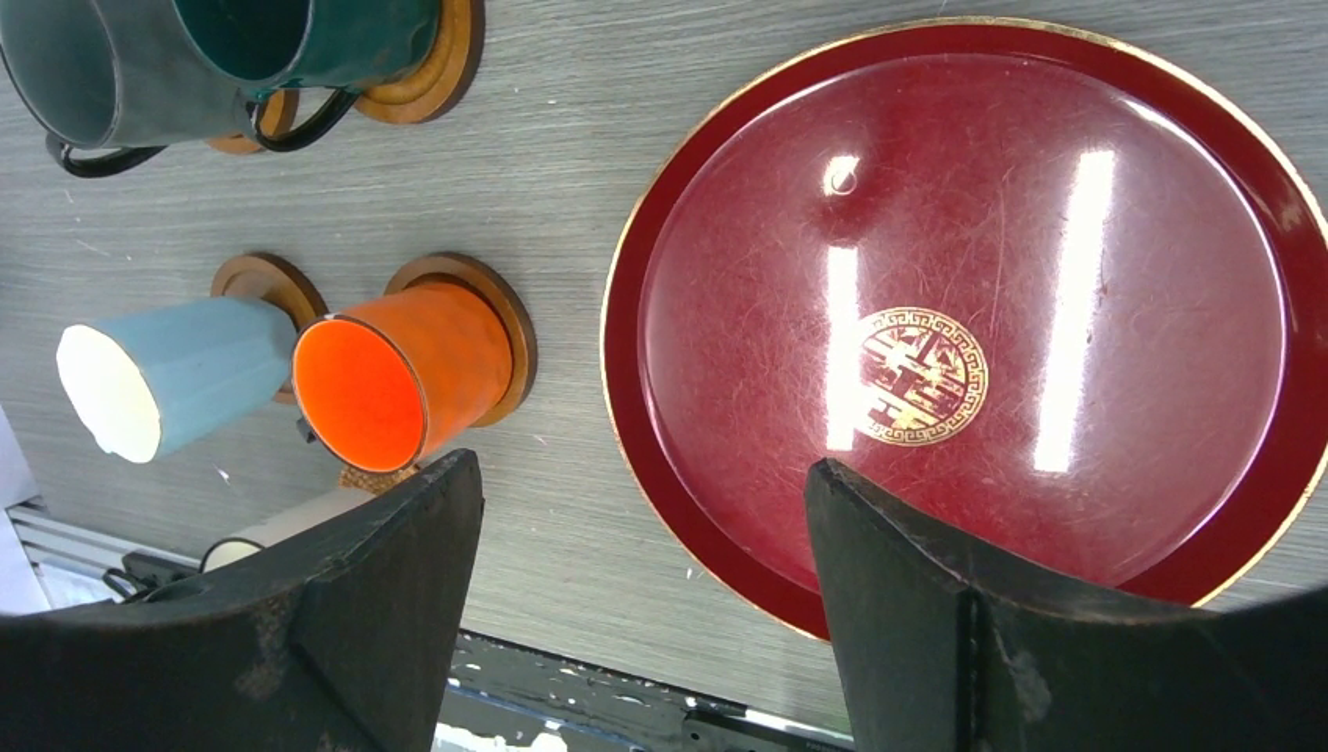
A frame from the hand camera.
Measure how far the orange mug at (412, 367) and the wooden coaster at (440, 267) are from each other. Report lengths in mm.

About 96mm, straight-line.

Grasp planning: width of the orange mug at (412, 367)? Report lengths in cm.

It measures about 8.0cm.

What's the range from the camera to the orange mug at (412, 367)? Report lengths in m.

The camera is 0.320m from the orange mug at (412, 367).

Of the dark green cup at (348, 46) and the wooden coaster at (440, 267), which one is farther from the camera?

Probably the wooden coaster.

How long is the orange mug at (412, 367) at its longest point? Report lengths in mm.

129mm, roughly.

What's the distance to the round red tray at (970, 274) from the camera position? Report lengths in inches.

11.6in or so.

